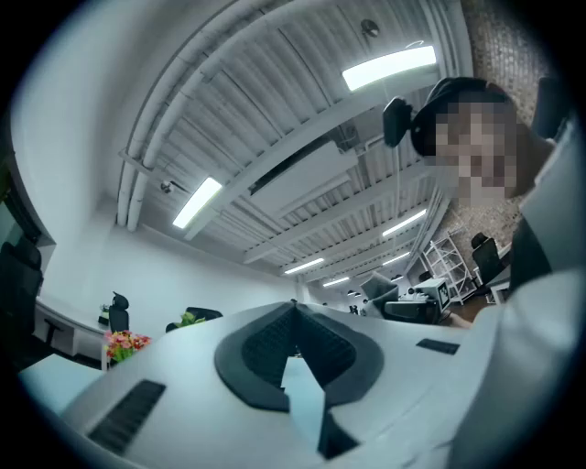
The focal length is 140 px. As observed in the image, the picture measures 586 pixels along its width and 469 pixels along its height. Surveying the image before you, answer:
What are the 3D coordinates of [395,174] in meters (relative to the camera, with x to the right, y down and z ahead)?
(2.411, -1.401, 2.649)

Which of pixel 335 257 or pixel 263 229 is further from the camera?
pixel 335 257

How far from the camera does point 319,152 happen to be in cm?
180.0

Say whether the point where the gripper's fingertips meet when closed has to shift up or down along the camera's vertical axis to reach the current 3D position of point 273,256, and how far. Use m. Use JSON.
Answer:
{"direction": "down", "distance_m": 0.780}

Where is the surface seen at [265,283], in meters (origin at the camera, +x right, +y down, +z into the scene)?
(-0.957, 1.809, 4.833)

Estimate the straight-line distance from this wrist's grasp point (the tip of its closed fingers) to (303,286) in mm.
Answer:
6120

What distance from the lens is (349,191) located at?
298.7 centimetres

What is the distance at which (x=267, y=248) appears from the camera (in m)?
4.03

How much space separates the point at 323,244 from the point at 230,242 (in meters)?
3.10

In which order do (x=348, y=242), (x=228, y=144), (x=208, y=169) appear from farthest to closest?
(x=348, y=242) → (x=208, y=169) → (x=228, y=144)

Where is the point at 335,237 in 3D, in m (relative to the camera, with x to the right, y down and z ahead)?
(1.479, 0.122, 4.577)

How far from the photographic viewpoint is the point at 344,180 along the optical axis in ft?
7.50

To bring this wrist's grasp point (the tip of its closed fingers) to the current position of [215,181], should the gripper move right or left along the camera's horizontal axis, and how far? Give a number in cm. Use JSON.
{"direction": "left", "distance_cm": 99.3}

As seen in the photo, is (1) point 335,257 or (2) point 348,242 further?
(1) point 335,257

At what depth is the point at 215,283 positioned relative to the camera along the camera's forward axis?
10.762ft

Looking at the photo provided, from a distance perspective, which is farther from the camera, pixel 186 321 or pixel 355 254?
pixel 355 254

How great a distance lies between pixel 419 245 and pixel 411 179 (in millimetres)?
3709

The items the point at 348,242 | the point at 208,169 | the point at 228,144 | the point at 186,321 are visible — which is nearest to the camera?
the point at 186,321

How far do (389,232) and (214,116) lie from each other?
462.1 centimetres

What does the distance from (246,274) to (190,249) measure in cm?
188.8

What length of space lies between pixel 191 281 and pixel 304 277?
456.0 cm

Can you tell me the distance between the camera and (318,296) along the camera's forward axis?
5.92m

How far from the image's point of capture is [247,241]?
4.03 meters

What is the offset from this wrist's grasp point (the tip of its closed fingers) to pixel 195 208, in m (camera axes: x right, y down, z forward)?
(-1.489, -0.449, 1.737)

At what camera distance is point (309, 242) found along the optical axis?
4.56 meters

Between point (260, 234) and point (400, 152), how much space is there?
3953 mm

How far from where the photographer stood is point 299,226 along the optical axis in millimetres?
3668
